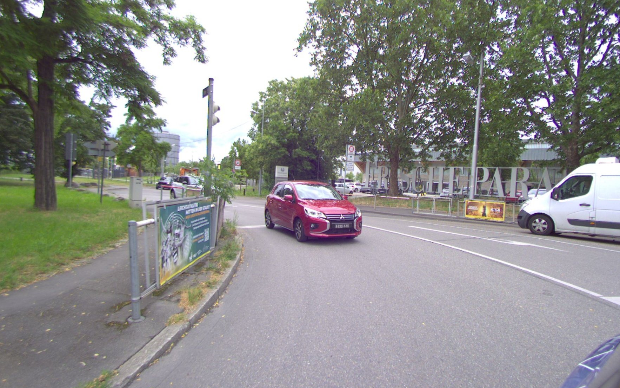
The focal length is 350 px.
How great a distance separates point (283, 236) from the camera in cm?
915

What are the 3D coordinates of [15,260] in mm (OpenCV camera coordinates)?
(-3994, 867, 4729)

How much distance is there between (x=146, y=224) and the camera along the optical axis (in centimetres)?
381

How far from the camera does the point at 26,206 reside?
398 inches

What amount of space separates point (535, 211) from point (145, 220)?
1227cm

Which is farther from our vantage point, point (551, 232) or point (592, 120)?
point (592, 120)

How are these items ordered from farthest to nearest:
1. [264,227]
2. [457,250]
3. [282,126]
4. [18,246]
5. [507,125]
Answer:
[282,126]
[507,125]
[264,227]
[457,250]
[18,246]

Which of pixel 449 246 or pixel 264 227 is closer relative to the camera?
pixel 449 246

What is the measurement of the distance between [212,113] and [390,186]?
2320 centimetres

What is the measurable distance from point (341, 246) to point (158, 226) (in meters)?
4.77

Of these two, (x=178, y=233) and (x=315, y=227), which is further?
(x=315, y=227)

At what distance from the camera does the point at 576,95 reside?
16.5 m

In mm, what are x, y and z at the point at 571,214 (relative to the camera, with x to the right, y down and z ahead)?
(8224, 620, 10967)

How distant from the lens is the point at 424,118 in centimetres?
2514

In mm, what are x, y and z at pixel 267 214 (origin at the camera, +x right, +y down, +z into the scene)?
(-1347, 621, 11078)

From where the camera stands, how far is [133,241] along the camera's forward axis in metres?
3.50

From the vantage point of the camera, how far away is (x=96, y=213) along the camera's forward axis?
32.5 feet

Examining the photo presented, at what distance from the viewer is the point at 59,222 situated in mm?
7782

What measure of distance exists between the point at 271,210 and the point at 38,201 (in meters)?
6.61

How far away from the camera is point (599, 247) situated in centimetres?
888

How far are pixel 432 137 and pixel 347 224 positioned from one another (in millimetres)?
20323

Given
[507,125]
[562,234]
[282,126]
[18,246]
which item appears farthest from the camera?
[282,126]

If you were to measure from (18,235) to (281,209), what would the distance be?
5.67 meters
